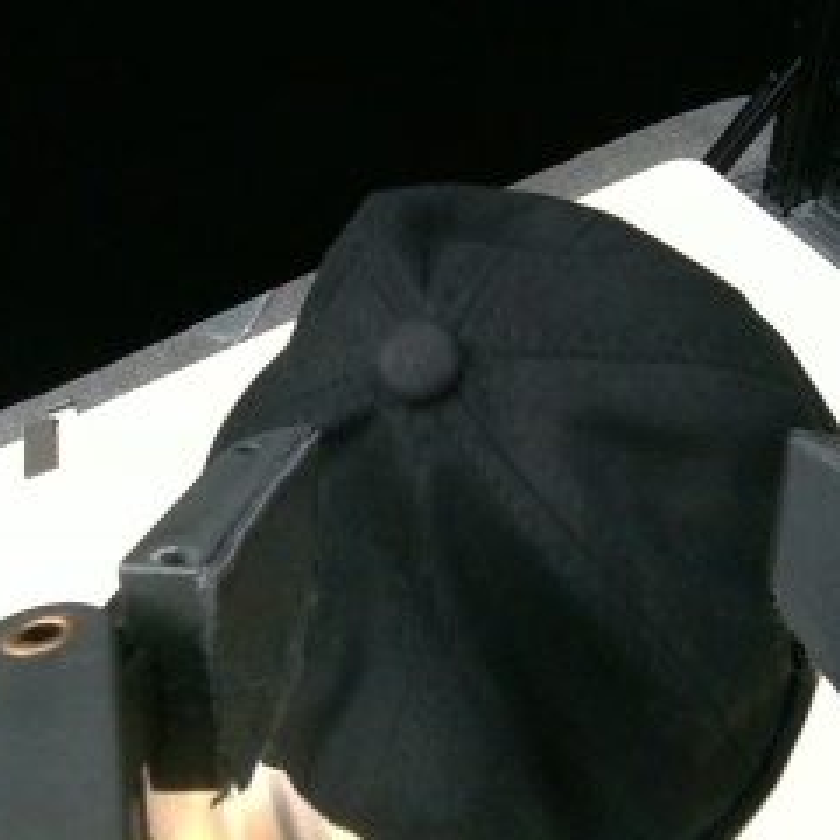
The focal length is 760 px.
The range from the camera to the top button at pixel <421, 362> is fourteen centimetres.
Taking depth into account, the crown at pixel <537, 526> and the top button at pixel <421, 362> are four centimetres apart.
